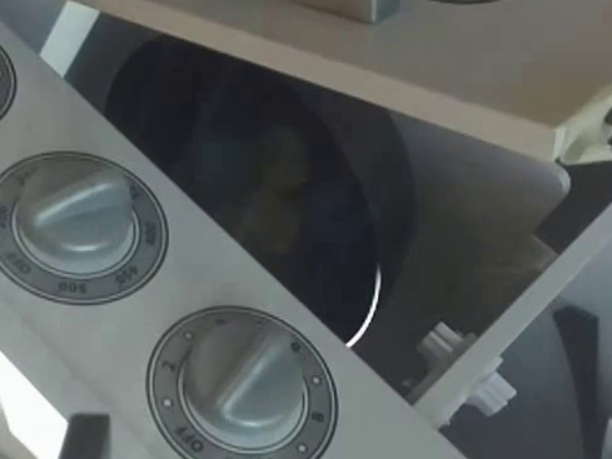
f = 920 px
The distance between the lens and the oven door seen at (x=494, y=50) is 0.246 m.
The distance between the lens and the point at (x=45, y=334) is 0.256 m.
The distance between the lens and the point at (x=356, y=449) is 0.263 m.
The distance between the lens and the point at (x=31, y=133) is 0.299 m.
The distance between the lens and the point at (x=344, y=385) is 0.275 m.
